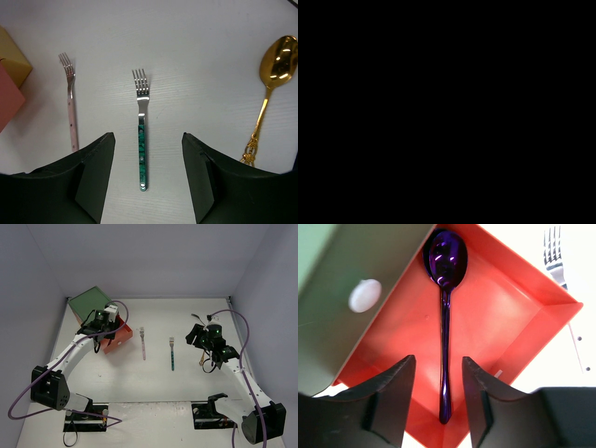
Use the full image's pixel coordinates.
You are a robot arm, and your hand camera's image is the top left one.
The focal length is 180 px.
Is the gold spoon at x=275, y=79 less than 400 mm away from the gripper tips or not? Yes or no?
yes
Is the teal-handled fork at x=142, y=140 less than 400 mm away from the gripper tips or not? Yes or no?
yes
